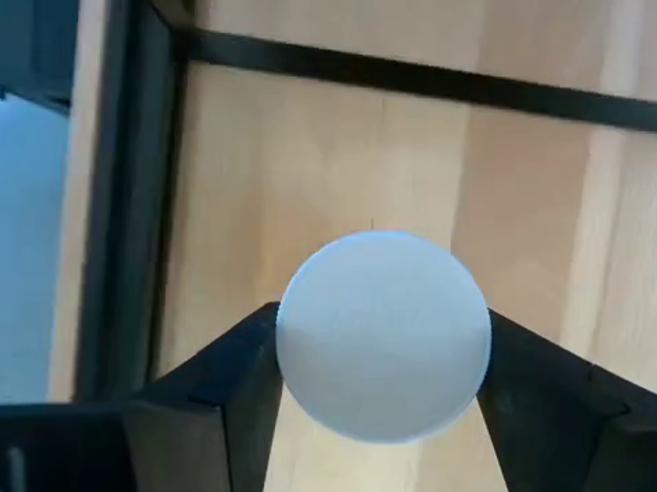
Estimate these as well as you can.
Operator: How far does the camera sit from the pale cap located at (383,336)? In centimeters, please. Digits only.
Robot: 9.2
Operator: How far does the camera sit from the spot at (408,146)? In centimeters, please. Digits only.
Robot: 15.7
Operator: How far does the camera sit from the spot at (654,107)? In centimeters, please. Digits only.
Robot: 15.9
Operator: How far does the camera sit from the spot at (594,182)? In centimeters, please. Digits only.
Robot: 16.0
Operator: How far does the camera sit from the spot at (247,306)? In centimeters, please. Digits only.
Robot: 15.7
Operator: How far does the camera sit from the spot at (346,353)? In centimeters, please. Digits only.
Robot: 9.2
